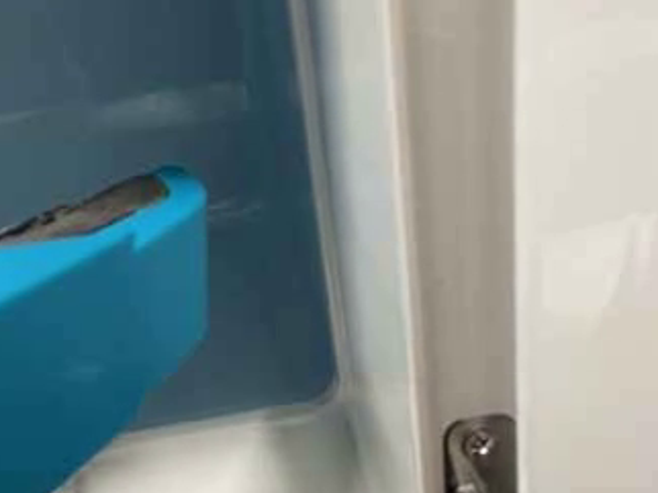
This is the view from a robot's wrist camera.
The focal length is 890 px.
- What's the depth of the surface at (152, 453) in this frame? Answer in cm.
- 22.4 cm
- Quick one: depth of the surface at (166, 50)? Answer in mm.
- 203 mm
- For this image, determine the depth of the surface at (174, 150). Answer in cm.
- 21.2 cm
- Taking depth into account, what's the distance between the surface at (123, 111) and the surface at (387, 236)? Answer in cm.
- 9.2 cm
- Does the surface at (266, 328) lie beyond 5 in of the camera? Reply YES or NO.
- YES
